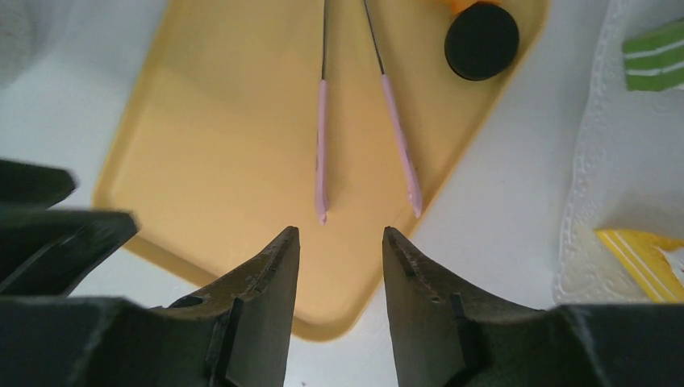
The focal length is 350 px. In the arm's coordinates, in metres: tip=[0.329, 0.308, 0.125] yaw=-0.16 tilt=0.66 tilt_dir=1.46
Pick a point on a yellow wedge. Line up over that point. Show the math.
Yellow wedge: pixel (641, 258)
Spot straight below the gripper: (347, 181)
Gap right in the image ≈ 0.205 m
Gap up in the image ≈ -0.045 m
Image right, in the arm's axes = (cos(yaw), sin(yaw)) = (cos(-0.16), sin(-0.16)) = (0.987, -0.159)
Image up, in the arm's axes = (-sin(yaw), cos(yaw)) = (0.159, 0.987)
Move = gap right × image right + gap up × image up = 0.205 × (0.987, -0.159) + (-0.045) × (0.159, 0.987) = (0.195, -0.077) m
New position = tip + move = (0.329, 0.308) + (0.195, -0.077) = (0.524, 0.231) m
Length of the move = √(0.195² + (-0.077)²) = 0.210 m
Lined up before the move (within 0.02 m)? 0.210 ≥ 0.02, so no
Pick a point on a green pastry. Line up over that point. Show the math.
Green pastry: pixel (655, 64)
Spot straight below the gripper: (347, 181)
Gap right in the image ≈ 0.189 m
Gap up in the image ≈ 0.081 m
Image right, in the arm's axes = (cos(yaw), sin(yaw)) = (cos(-0.16), sin(-0.16)) = (0.987, -0.159)
Image up, in the arm's axes = (-sin(yaw), cos(yaw)) = (0.159, 0.987)
Move = gap right × image right + gap up × image up = 0.189 × (0.987, -0.159) + 0.081 × (0.159, 0.987) = (0.199, 0.050) m
New position = tip + move = (0.329, 0.308) + (0.199, 0.050) = (0.528, 0.358) m
Length of the move = √(0.199² + 0.050²) = 0.205 m
Lined up before the move (within 0.02 m)? 0.205 ≥ 0.02, so no
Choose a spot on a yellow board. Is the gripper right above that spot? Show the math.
Yellow board: pixel (226, 136)
Spot straight below the gripper: (347, 181)
Gap right in the image ≈ -0.088 m
Gap up in the image ≈ 0.033 m
Image right, in the arm's axes = (cos(yaw), sin(yaw)) = (cos(-0.16), sin(-0.16)) = (0.987, -0.159)
Image up, in the arm's axes = (-sin(yaw), cos(yaw)) = (0.159, 0.987)
Move = gap right × image right + gap up × image up = -0.088 × (0.987, -0.159) + 0.033 × (0.159, 0.987) = (-0.082, 0.047) m
New position = tip + move = (0.329, 0.308) + (-0.082, 0.047) = (0.247, 0.355) m
Length of the move = √((-0.082)² + 0.047²) = 0.095 m
Lined up (within 0.02 m)? 0.095 ≥ 0.02, so no
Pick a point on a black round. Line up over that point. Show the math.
Black round: pixel (481, 40)
Spot straight below the gripper: (347, 181)
Gap right in the image ≈ 0.087 m
Gap up in the image ≈ 0.097 m
Image right, in the arm's axes = (cos(yaw), sin(yaw)) = (cos(-0.16), sin(-0.16)) = (0.987, -0.159)
Image up, in the arm's axes = (-sin(yaw), cos(yaw)) = (0.159, 0.987)
Move = gap right × image right + gap up × image up = 0.087 × (0.987, -0.159) + 0.097 × (0.159, 0.987) = (0.101, 0.082) m
New position = tip + move = (0.329, 0.308) + (0.101, 0.082) = (0.430, 0.390) m
Length of the move = √(0.101² + 0.082²) = 0.130 m
Lined up before the move (within 0.02 m)? 0.130 ≥ 0.02, so no
